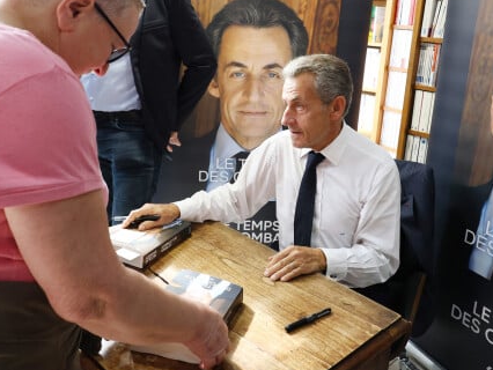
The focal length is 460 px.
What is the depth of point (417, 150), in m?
4.629
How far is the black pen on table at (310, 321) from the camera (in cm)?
108.9
